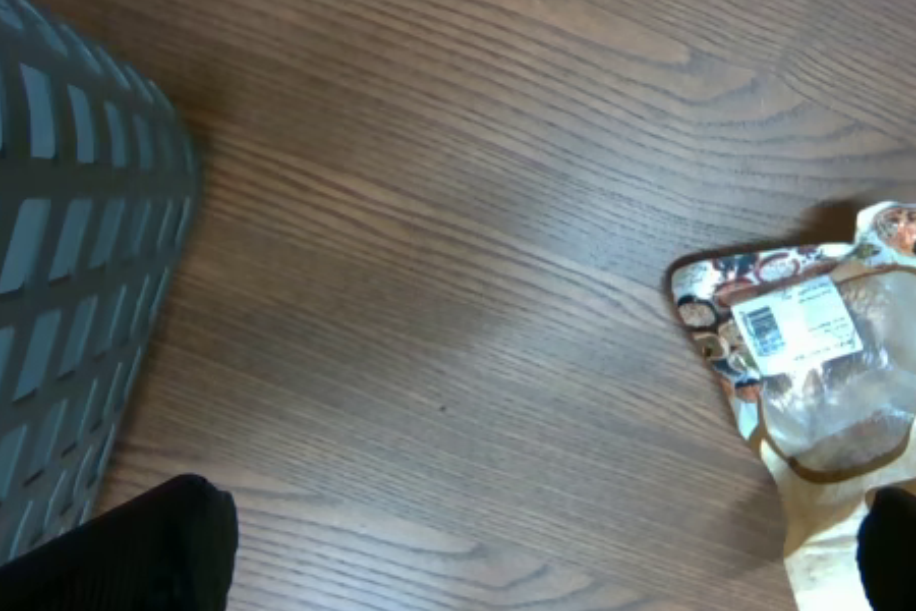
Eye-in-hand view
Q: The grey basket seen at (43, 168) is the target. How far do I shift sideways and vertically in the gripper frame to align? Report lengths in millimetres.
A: left by 123 millimetres; up by 27 millimetres
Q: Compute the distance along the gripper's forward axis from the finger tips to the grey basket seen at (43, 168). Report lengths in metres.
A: roughly 0.087 metres
